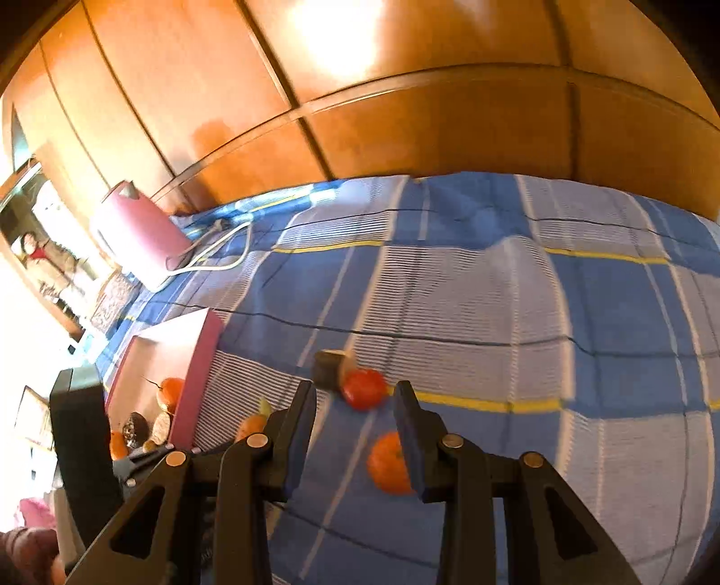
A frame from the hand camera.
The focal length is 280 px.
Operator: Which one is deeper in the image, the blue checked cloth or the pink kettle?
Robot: Of the pink kettle and the blue checked cloth, the one farther from the camera is the pink kettle.
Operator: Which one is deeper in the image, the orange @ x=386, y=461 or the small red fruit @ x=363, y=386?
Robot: Of the small red fruit @ x=363, y=386 and the orange @ x=386, y=461, the one farther from the camera is the small red fruit.
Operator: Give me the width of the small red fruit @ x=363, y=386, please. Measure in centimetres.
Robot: From the image, the width of the small red fruit @ x=363, y=386 is estimated at 3.0cm.
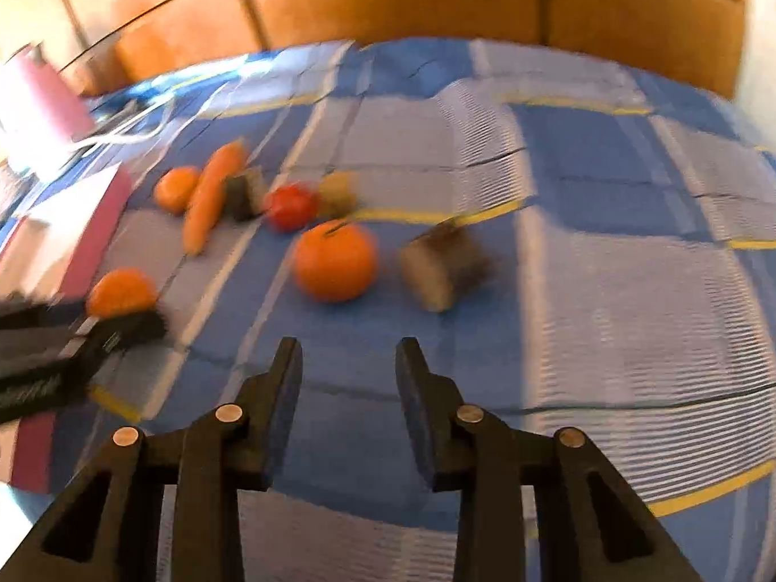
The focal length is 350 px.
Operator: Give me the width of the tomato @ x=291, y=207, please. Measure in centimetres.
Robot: From the image, the width of the tomato @ x=291, y=207 is estimated at 3.2cm.
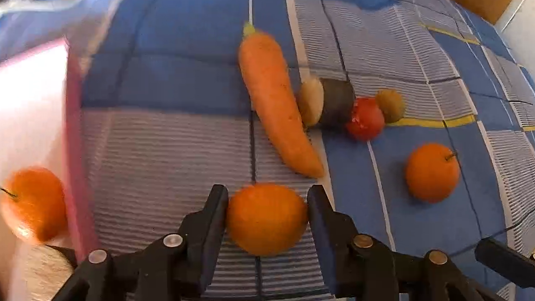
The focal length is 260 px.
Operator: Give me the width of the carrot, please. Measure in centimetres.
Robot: From the image, the width of the carrot is estimated at 2.5cm.
